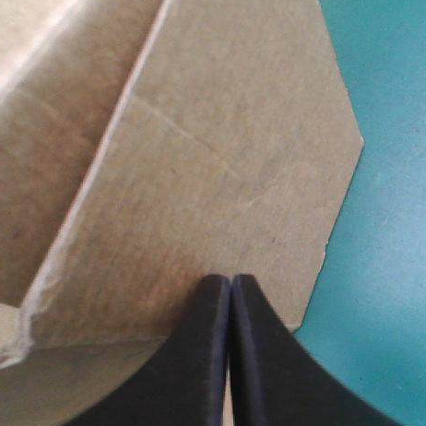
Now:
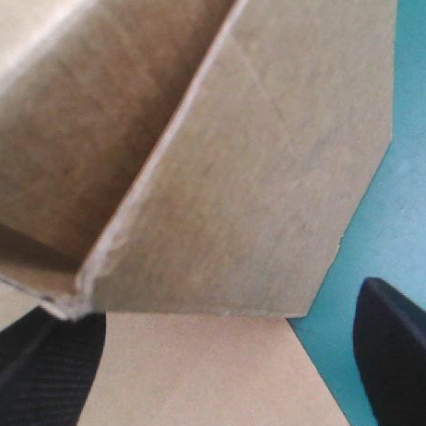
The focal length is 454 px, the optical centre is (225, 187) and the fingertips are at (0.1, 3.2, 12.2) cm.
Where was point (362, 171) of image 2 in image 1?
[334, 178]
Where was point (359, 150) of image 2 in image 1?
[323, 161]
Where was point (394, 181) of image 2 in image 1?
[371, 194]
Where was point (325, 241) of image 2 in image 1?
[306, 249]
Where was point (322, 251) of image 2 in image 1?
[303, 260]
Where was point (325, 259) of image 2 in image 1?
[309, 267]
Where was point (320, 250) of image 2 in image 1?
[301, 259]
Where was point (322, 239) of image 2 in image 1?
[300, 248]
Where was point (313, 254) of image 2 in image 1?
[292, 264]
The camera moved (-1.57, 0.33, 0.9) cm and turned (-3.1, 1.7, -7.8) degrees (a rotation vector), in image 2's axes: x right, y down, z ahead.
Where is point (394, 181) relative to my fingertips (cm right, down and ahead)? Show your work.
Match in image 1: (371, 194)
Lens distortion: small
With the camera's turn undone = (371, 194) rotated by (3.1, -1.7, 7.8) degrees = (356, 188)
Parallax in x = 356 − 394 = -38 px
Pixels from centre = 356 − 225 = 131 px
Depth = (focal length × move right − pixels from centre × move ahead) ÷ parallax = (454 × (-1.57) − 131 × 0.9) ÷ (-38) = (-712.78 − 117.9) ÷ (-38) = -830.68 ÷ (-38) = 21.9 cm
Right of the camera = (x − centre x) × depth ÷ focal length = (394 − 225) × 21.9 ÷ 454 = 8.2 cm
Down from the camera = (y − centre y) × depth ÷ focal length = (181 − 187) × 21.9 ÷ 454 = -0.3 cm
From the fingertips = (right, down, depth) − fingertips = (8.2, -0.3, 21.9) − (0.1, 3.2, 12.2) = (8.1, -3.5, 9.7) cm
Is that point where the fingertips would close? no
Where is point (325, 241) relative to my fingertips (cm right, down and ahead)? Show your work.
Match in image 1: (306, 249)
Lens distortion: small
With the camera's turn undone = (306, 249) rotated by (3.1, -1.7, 7.8) degrees = (284, 233)
Parallax in x = 284 − 325 = -41 px
Pixels from centre = 284 − 225 = 59 px
Depth = (focal length × move right − pixels from centre × move ahead) ÷ parallax = (454 × (-1.57) − 59 × 0.9) ÷ (-41) = (-712.78 − 53.1) ÷ (-41) = -765.88 ÷ (-41) = 18.7 cm
Right of the camera = (x − centre x) × depth ÷ focal length = (325 − 225) × 18.7 ÷ 454 = 4.1 cm
Down from the camera = (y − centre y) × depth ÷ focal length = (241 − 187) × 18.7 ÷ 454 = 2.2 cm
From the fingertips = (right, down, depth) − fingertips = (4.1, 2.2, 18.7) − (0.1, 3.2, 12.2) = (4.0, -1.0, 6.5) cm
Is that point where the fingertips would close? no
